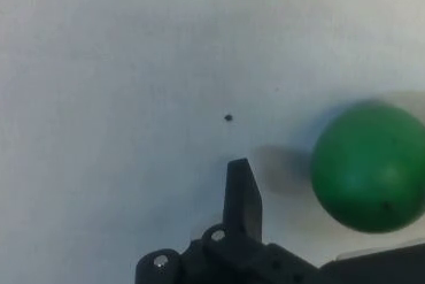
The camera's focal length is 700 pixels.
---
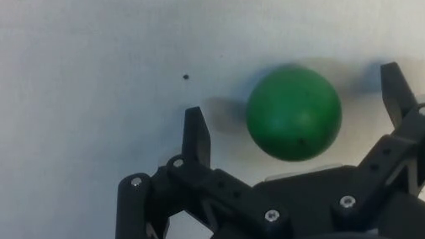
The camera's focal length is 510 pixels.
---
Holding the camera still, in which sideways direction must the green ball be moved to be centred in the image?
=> Left.
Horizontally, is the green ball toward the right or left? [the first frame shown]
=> Right.
